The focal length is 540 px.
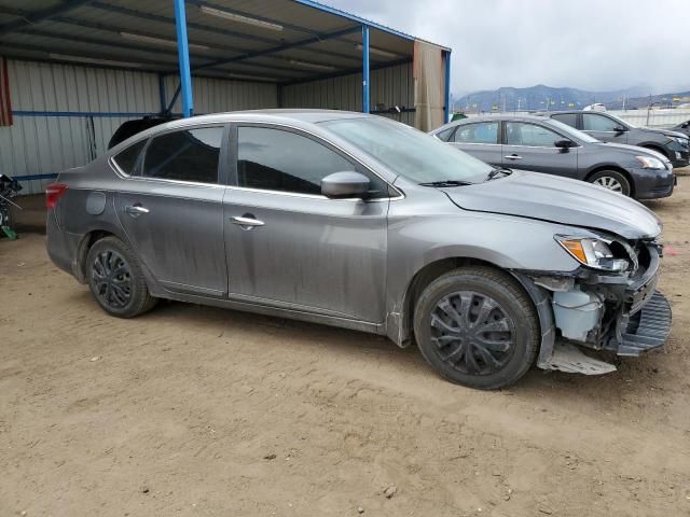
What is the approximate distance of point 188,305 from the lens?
4.80m

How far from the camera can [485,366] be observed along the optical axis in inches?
121

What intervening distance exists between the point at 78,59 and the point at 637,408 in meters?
15.6

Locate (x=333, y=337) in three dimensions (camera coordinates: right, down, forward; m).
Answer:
(-0.08, 0.58, 3.94)

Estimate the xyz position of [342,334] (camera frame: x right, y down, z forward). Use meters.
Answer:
(-0.02, 0.56, 3.99)

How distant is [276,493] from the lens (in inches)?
91.4

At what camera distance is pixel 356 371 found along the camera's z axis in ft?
11.3

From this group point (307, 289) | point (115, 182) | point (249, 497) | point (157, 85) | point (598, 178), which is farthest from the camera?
point (157, 85)

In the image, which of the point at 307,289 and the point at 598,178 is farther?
the point at 598,178

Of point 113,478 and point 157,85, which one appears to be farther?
point 157,85

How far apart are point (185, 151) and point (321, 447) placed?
2452mm

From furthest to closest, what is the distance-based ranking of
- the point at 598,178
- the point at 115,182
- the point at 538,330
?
the point at 598,178, the point at 115,182, the point at 538,330

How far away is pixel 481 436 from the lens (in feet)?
8.84

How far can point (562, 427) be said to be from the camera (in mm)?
2770

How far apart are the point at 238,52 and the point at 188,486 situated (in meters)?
14.7

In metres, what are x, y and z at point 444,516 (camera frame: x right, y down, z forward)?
(0.40, 1.03, 2.17)

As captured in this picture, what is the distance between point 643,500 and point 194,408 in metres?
2.22

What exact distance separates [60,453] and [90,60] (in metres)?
14.6

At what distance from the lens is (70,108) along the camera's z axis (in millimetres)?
15094

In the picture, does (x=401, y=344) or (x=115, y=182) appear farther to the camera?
(x=115, y=182)

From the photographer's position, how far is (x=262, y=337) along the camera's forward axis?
3.99 metres

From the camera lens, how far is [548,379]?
10.7ft

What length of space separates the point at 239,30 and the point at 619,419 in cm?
1243
